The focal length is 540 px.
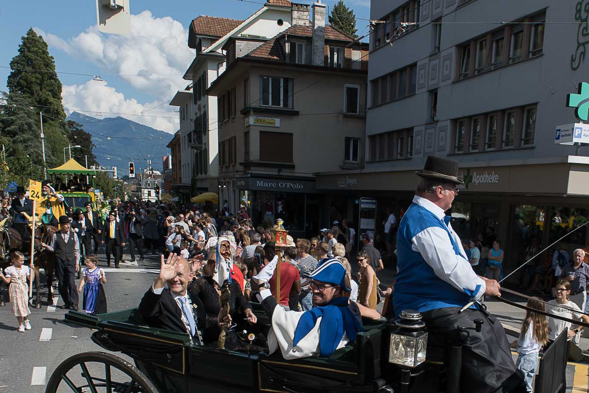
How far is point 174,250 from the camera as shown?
14.6 meters

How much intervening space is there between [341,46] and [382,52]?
5.54m

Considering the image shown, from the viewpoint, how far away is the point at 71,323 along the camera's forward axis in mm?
4393

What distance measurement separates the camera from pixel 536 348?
608 centimetres

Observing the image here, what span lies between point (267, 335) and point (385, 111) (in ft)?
73.5

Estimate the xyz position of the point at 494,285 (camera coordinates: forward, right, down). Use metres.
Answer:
(3.07, 1.19, 0.53)

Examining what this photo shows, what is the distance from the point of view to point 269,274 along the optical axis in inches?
248

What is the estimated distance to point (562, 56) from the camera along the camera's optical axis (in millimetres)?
14954

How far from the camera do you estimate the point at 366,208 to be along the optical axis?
73.4ft

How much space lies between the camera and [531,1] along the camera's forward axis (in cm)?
1624

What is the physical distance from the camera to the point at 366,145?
2851 cm

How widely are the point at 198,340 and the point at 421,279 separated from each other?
2288 mm

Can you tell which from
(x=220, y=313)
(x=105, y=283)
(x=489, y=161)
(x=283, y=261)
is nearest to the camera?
(x=220, y=313)

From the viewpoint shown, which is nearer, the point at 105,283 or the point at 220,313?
the point at 220,313

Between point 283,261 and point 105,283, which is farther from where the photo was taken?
point 105,283

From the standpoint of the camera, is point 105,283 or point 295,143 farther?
point 295,143

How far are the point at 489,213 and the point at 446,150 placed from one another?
3598 millimetres

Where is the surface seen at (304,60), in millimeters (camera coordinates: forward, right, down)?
(31099, 650, -7450)

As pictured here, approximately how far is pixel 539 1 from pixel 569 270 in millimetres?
8285

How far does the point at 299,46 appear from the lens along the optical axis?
31.1 m

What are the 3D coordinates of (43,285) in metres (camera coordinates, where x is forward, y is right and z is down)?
(13.37, -5.96, 2.18)

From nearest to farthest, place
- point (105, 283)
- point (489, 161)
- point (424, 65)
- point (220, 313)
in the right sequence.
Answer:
point (220, 313) → point (105, 283) → point (489, 161) → point (424, 65)

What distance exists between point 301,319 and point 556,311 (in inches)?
201
